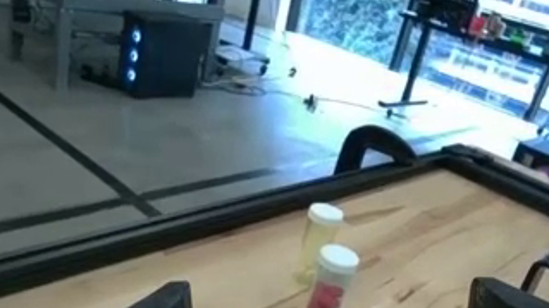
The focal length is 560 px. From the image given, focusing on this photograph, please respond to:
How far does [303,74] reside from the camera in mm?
4296

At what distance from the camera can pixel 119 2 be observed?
3156 millimetres

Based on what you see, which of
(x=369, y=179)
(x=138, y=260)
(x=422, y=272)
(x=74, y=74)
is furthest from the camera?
(x=74, y=74)

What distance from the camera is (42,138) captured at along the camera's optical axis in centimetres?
249.0

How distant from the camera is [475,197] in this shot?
0.704 meters

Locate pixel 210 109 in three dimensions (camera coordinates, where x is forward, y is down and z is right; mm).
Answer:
(3337, -257, -376)

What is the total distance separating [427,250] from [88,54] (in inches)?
135.51

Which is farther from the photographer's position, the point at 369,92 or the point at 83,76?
the point at 369,92

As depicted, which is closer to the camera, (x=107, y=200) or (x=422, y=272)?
(x=422, y=272)

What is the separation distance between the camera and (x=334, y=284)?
1.196 ft

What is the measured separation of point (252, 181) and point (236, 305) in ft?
6.944

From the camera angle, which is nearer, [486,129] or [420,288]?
[420,288]

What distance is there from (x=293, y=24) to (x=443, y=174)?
4483 millimetres

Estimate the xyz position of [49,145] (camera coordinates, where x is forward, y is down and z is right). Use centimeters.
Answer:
(242.5, -3.4, -97.5)

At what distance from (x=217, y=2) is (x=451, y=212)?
3.261m

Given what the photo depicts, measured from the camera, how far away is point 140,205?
2.097 m

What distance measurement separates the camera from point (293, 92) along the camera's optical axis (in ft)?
13.020

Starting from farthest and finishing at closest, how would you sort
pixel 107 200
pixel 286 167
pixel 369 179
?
1. pixel 286 167
2. pixel 107 200
3. pixel 369 179

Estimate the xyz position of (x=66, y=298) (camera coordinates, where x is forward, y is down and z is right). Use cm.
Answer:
(35.8, 9.5, -13.6)

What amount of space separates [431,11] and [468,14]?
253 mm

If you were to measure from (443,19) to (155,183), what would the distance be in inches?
83.15

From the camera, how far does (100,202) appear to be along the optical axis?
81.61 inches

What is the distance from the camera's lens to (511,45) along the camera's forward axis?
3035 millimetres
